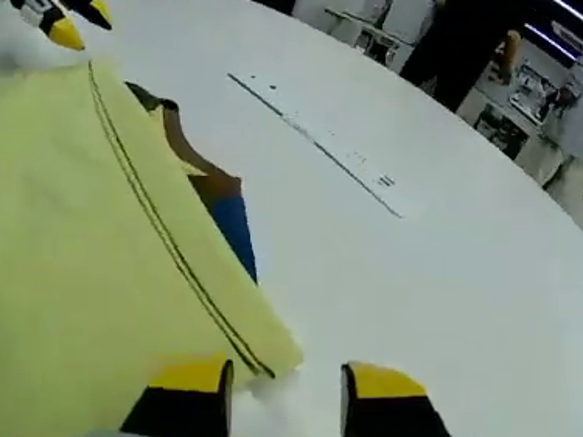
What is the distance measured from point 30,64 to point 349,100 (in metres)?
0.463

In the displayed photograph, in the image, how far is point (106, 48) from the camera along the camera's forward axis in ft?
1.165

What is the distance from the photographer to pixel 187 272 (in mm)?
167

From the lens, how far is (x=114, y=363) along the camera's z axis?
0.382ft

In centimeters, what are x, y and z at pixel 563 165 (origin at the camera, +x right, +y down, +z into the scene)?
(162.1, -29.8, 143.2)

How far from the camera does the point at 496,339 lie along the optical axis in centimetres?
21.8

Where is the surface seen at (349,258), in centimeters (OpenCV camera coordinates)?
(4.1, 2.9, 22.8)

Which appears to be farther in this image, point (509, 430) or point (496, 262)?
point (496, 262)

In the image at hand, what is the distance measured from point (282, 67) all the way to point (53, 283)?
18.55 inches

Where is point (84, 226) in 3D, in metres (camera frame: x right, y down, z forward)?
(-0.117, 0.005, 0.160)

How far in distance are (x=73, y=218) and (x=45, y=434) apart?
12.1 cm

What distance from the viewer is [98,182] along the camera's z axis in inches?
7.34

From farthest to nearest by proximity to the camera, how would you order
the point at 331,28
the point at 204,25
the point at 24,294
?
the point at 331,28 > the point at 204,25 > the point at 24,294

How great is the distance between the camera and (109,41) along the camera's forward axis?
1.247 ft

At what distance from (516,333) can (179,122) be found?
1.183 ft

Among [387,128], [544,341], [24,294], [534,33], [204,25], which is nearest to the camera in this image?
[24,294]

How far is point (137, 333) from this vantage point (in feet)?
0.431

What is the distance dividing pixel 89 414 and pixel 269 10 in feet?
4.010

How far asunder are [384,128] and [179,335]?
0.409m

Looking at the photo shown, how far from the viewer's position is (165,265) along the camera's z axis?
6.50 inches

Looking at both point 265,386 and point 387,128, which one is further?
point 387,128

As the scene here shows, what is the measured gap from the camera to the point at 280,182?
264mm

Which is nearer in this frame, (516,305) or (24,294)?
(24,294)
